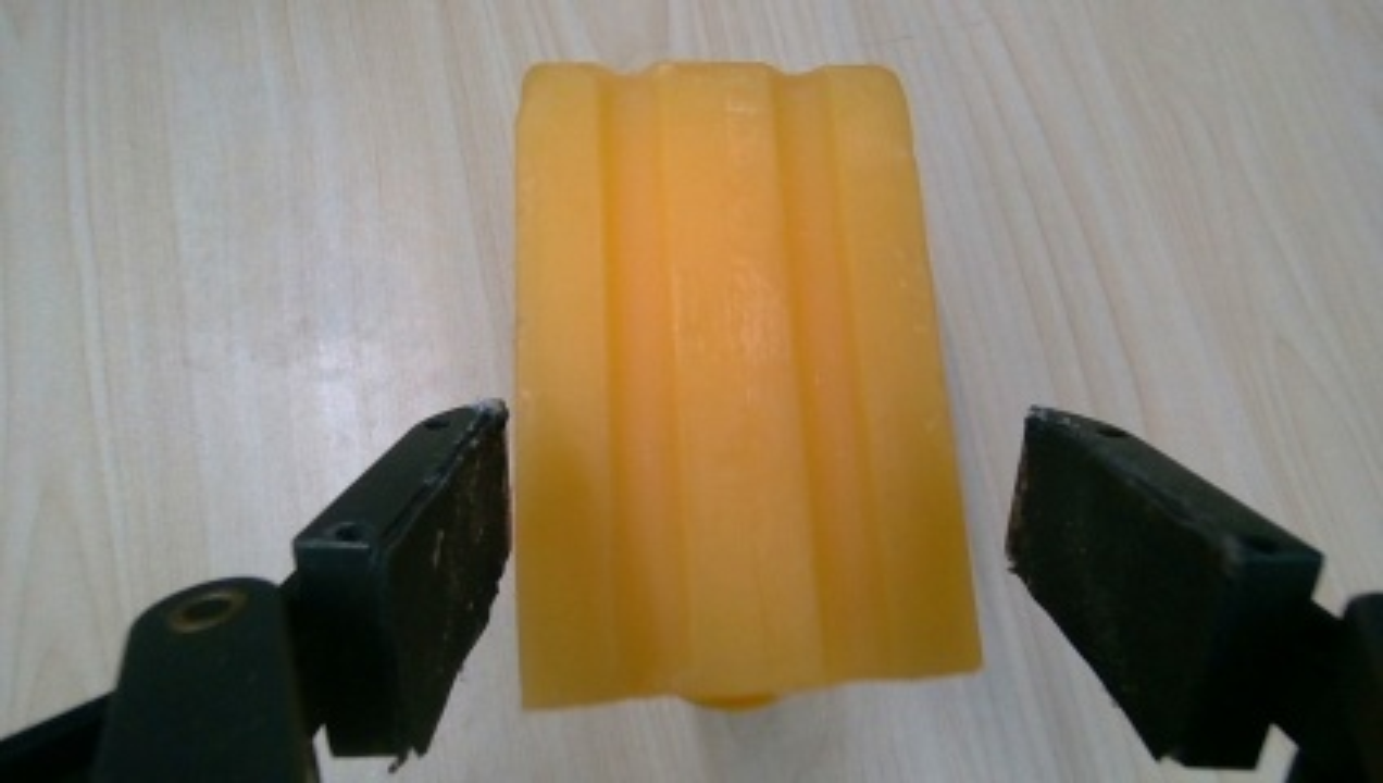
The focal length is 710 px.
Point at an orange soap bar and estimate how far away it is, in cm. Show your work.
Position in the image: (742, 556)
Opposite edges: (738, 66), (748, 702)
Span in the image = √((748 − 738)² + (702 − 66)²) = 636 px
Actual span ≈ 10.7 cm
Depth = focal length × actual span / span in the image = 710 × 10.7 / 636 = 11.9 cm
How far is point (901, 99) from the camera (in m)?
0.128
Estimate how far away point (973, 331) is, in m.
0.211
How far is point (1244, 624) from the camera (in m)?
0.064
